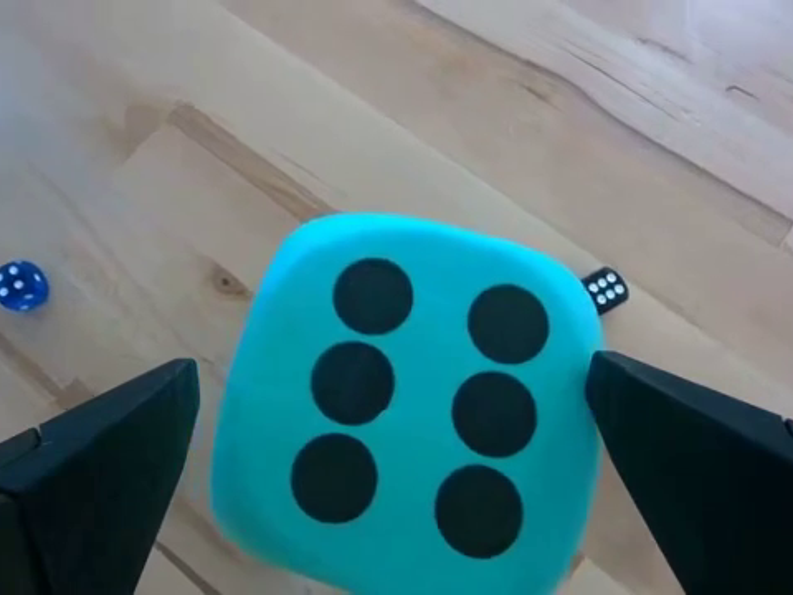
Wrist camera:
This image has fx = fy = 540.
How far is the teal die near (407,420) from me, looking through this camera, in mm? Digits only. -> 107
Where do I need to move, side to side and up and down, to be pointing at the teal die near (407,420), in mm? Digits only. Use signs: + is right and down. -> +0, +5
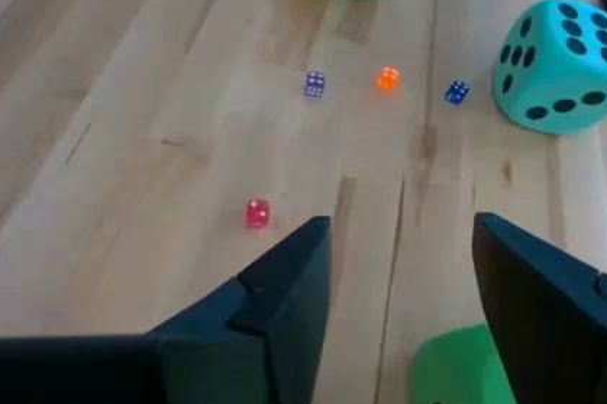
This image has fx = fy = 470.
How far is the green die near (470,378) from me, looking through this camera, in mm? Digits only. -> 211
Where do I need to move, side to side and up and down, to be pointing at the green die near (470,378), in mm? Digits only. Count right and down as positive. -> +36, +110
